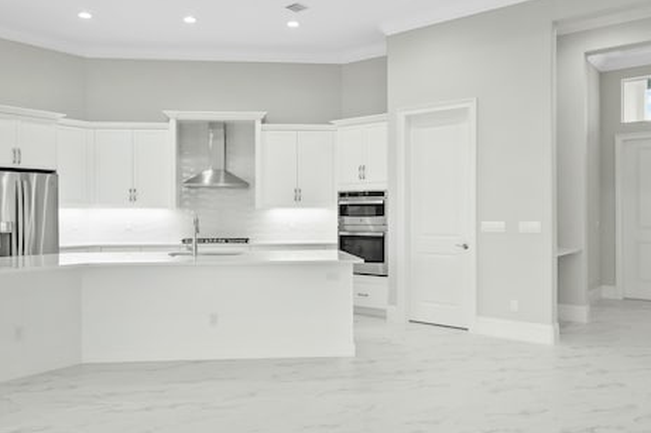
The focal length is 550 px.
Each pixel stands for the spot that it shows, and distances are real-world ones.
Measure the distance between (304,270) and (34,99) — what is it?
4204 mm

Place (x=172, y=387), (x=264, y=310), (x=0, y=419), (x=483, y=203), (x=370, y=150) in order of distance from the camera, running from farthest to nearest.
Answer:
(x=370, y=150) > (x=483, y=203) > (x=264, y=310) > (x=172, y=387) > (x=0, y=419)

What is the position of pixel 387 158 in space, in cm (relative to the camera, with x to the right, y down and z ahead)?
(70, -66, 629)

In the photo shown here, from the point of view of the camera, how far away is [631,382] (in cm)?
413

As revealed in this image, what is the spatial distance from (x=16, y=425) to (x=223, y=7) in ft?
14.1

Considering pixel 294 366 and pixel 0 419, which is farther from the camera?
pixel 294 366

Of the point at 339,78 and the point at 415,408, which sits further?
the point at 339,78

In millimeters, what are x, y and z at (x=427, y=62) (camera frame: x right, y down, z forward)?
(1074, -1638, 5911)

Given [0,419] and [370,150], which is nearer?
[0,419]

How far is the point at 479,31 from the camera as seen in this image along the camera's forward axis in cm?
558

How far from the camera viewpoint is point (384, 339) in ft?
17.7

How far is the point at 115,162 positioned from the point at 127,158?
6.4 inches

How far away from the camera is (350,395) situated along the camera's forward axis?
12.3 ft

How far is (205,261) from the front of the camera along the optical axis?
4.33 metres

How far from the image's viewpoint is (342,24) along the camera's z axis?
6.25 meters

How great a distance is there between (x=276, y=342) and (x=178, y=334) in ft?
2.68

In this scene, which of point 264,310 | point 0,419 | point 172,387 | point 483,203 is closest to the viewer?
point 0,419

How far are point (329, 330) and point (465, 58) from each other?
10.1 ft

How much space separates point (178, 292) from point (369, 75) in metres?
4.09

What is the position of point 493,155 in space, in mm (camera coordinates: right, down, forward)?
(1645, -600, 5530)

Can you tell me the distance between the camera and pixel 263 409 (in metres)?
3.45

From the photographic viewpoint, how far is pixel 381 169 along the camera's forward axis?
6496 mm

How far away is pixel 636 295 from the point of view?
313 inches
